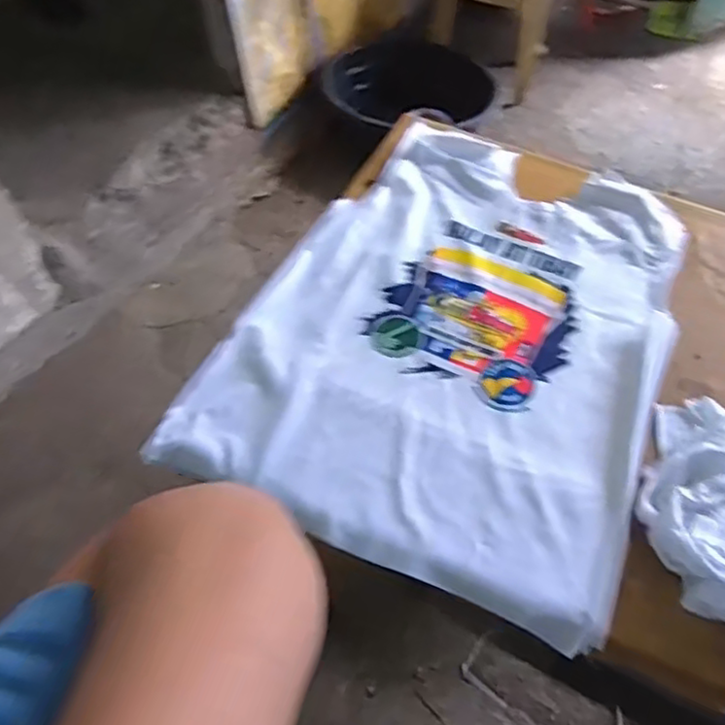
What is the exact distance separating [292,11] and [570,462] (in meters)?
1.968

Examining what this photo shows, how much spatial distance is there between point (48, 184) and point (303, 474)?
4.927 feet

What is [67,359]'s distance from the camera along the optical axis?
1.838m

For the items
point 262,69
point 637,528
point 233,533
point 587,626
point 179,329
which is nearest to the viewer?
point 233,533

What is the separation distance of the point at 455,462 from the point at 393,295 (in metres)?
0.273

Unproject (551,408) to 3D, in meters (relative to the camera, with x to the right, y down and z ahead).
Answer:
(0.241, 0.059, 0.830)

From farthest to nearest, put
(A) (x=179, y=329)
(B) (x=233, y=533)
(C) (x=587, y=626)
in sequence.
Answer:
(A) (x=179, y=329)
(C) (x=587, y=626)
(B) (x=233, y=533)

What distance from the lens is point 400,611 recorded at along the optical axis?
1414mm

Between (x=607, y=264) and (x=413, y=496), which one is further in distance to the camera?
(x=607, y=264)

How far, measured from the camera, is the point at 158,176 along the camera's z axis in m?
2.075

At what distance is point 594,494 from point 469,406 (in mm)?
185

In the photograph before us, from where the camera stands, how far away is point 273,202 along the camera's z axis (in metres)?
2.323

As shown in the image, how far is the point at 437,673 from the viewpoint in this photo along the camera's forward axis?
4.440ft

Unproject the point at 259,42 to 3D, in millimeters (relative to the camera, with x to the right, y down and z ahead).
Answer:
(-307, -997, 2193)

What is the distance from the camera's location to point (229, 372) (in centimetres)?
87.1

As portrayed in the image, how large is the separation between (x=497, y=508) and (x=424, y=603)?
2.493 ft

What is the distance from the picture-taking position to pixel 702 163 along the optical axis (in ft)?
7.816

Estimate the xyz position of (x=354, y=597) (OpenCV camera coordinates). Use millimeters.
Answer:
(-12, 490, 1410)

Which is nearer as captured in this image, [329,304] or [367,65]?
[329,304]

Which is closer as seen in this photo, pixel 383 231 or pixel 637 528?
pixel 637 528

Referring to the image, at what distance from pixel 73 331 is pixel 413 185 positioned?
1.171 m

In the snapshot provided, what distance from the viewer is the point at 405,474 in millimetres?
786

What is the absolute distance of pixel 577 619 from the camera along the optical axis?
2.207ft
